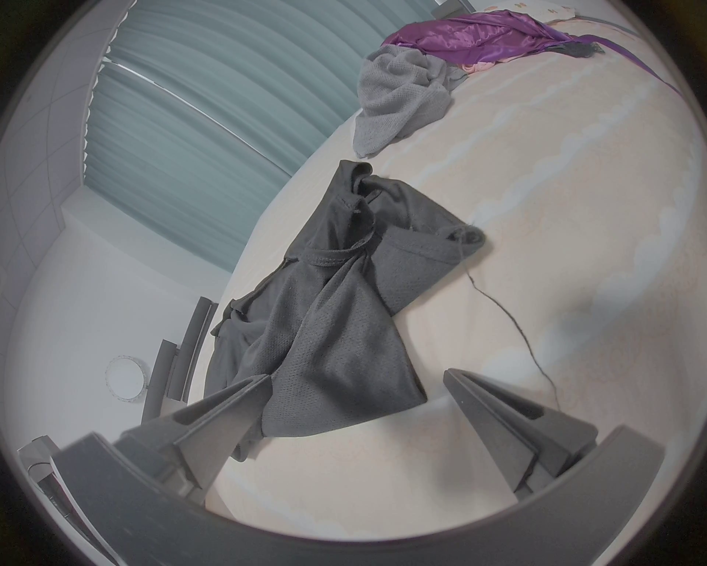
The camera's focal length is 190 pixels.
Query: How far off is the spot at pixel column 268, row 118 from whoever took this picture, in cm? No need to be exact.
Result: 103
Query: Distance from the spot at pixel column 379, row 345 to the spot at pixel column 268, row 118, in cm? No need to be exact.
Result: 165
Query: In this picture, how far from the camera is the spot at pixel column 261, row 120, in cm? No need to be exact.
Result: 103
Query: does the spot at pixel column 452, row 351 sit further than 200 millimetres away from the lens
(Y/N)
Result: N
